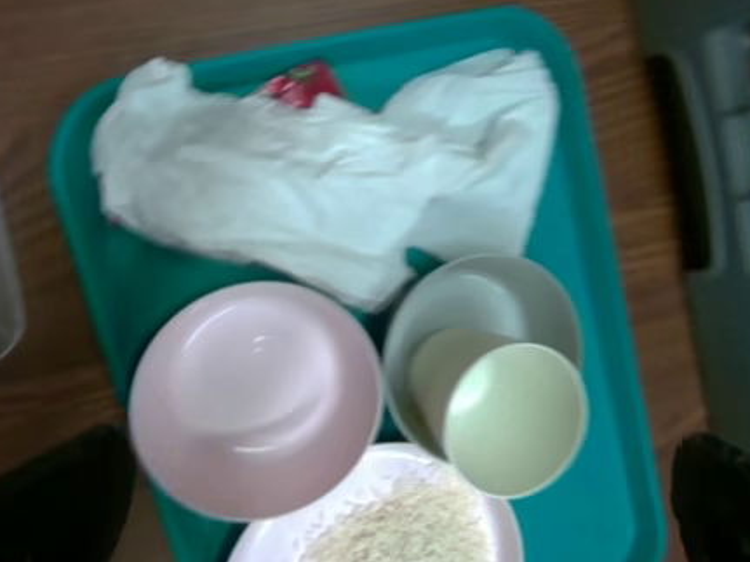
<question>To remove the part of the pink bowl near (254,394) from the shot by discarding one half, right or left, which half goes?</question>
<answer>left</answer>
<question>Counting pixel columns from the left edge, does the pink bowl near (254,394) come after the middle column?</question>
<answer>no</answer>
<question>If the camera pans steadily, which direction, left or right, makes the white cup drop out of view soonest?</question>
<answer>left</answer>
